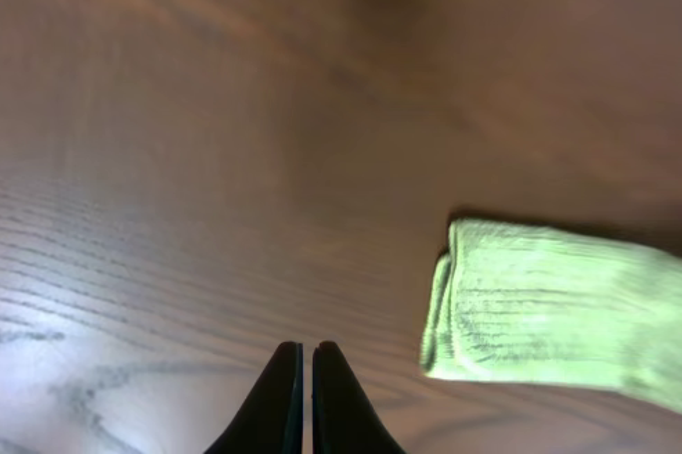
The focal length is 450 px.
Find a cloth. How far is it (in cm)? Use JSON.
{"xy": [567, 309], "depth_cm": 33.3}
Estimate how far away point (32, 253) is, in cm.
24.3
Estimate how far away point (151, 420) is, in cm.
26.4
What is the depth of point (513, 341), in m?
0.322
